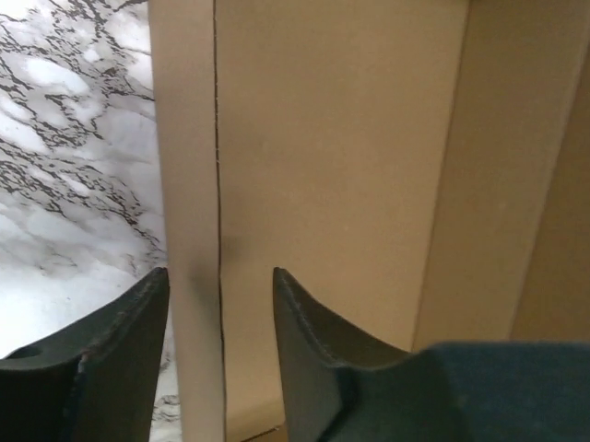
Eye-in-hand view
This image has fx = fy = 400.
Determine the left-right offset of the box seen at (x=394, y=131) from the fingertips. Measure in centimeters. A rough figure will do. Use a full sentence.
The left/right displacement of the box seen at (x=394, y=131) relative to the tool tip is 9 cm right.

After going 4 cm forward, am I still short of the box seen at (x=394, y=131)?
Yes.

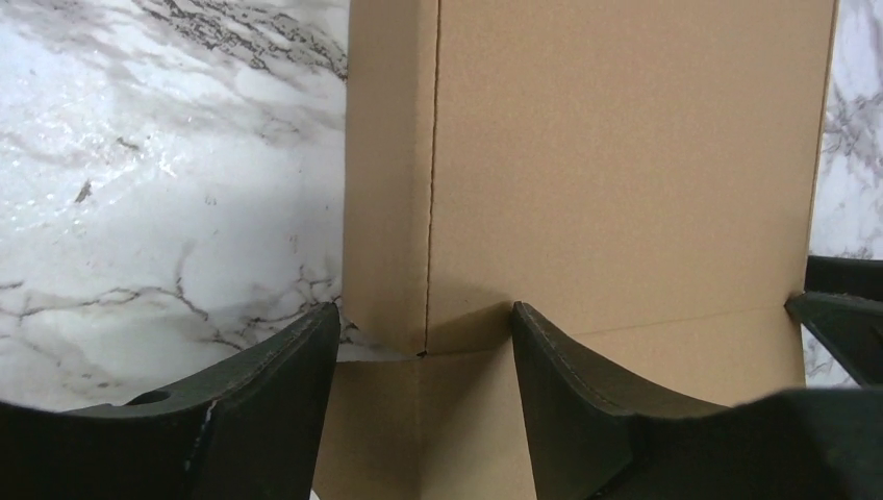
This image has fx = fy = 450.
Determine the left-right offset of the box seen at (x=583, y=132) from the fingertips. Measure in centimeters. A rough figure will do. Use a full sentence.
The left/right displacement of the box seen at (x=583, y=132) relative to the tool tip is 6 cm right.

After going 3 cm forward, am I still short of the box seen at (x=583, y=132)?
Yes.

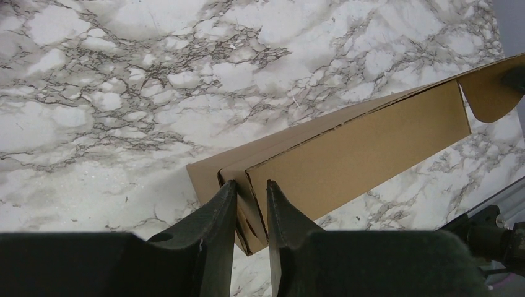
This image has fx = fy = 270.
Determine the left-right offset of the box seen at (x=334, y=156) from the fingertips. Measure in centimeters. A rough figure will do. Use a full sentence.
The left/right displacement of the box seen at (x=334, y=156) relative to the tool tip is 6 cm right.

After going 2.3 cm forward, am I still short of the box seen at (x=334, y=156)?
Yes.

